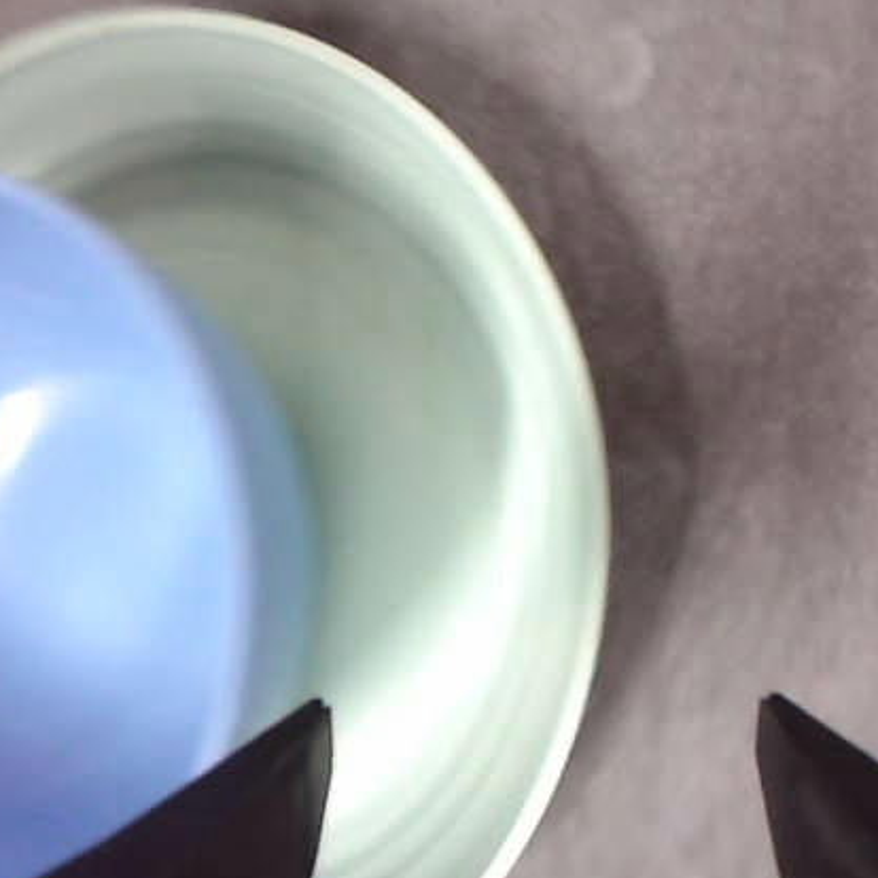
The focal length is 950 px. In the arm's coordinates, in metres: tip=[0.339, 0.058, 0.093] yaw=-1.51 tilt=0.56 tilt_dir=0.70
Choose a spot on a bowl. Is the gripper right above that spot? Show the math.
Bowl: at (18, 546)
Going straight down, the gripper lands at: (657, 679)
Gap right in the picture ≈ -0.145 m
Gap up in the picture ≈ 0.024 m
Picture right, in the arm's axes = (cos(yaw), sin(yaw)) = (cos(-1.51), sin(-1.51)) = (0.061, -0.998)
Picture up, in the arm's axes = (-sin(yaw), cos(yaw)) = (0.998, 0.061)
Move = gap right × picture right + gap up × picture up = -0.145 × (0.061, -0.998) + 0.024 × (0.998, 0.061) = (0.015, 0.146) m
Target = tip + move = (0.339, 0.058) + (0.015, 0.146) = (0.354, 0.204) m
Length of the move = √(0.015² + 0.146²) = 0.147 m
Lined up (within 0.02 m)? 0.147 ≥ 0.02, so no
